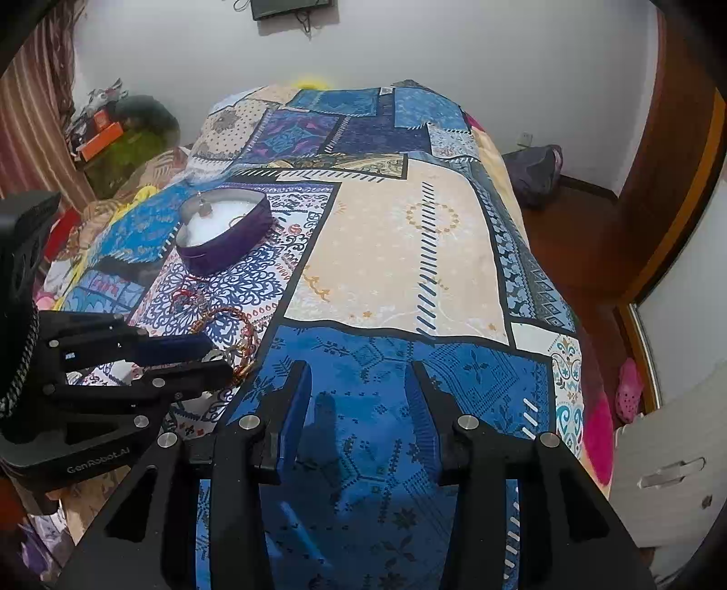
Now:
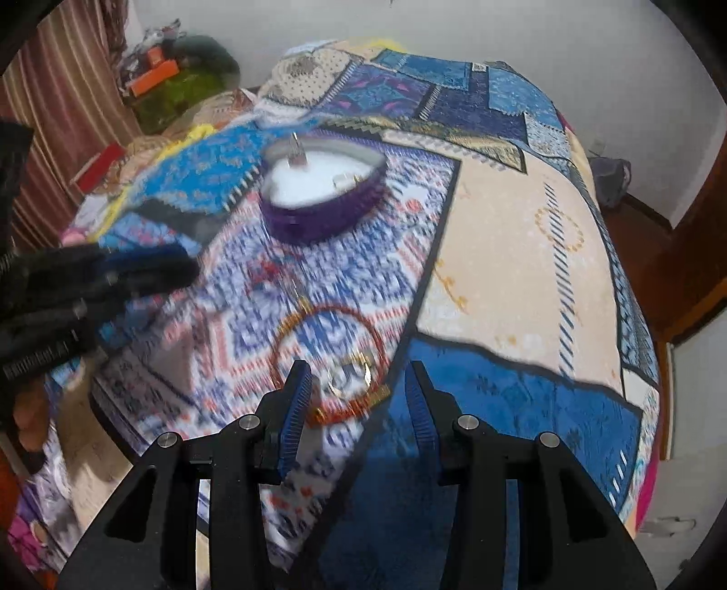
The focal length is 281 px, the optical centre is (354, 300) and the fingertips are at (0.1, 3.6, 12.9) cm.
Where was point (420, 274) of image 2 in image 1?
[290, 278]
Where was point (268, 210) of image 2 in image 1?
[184, 253]
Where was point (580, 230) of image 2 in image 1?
[455, 213]
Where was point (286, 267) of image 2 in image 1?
[198, 291]
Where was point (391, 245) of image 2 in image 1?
[271, 262]
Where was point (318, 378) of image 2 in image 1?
[213, 360]
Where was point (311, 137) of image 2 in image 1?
[216, 191]
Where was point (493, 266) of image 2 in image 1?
[355, 261]
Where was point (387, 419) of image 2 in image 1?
[256, 380]
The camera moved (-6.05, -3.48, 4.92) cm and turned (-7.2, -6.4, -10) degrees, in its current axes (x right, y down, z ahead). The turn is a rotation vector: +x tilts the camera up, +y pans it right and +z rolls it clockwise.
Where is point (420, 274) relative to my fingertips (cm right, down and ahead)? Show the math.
In image 1: (290, 278)
Lens distortion: small
Corrected for the turn = (290, 278) rotated by (7.2, 6.4, 10) degrees = (329, 235)
Disparity in x = 329 - 420 = -91 px
Pixels from centre = 329 - 354 = -25 px
Depth = (focal length * move right - pixels from centre * move ahead) / disparity = (281 * (-6.05) - (-25) * 4.92) / (-91) = (-1700.05 - (-123)) / (-91) = -1577.05 / (-91) = 17.3 cm
Right of the camera = (x - centre x) * depth / focal length = (420 - 354) * 17.3 / 281 = 4.1 cm
Down from the camera = (y - centre y) * depth / focal length = (274 - 300) * 17.3 / 281 = -1.6 cm
Offset = (right, down, depth) - fingertips = (4.1, -1.6, 17.3) - (0.1, 3.6, 12.9) = (4.0, -5.2, 4.4) cm
Is that point where the fingertips would close? no
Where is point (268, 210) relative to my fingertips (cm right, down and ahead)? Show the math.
In image 1: (184, 253)
Lens distortion: too large to triangulate
Depth: about 16.6 cm
Right of the camera: about -5.4 cm
Down from the camera: about -5.7 cm
Offset = (right, down, depth) - fingertips = (-5.4, -5.7, 16.6) - (0.1, 3.6, 12.9) = (-5.5, -9.3, 3.7) cm
Is that point where the fingertips would close? no
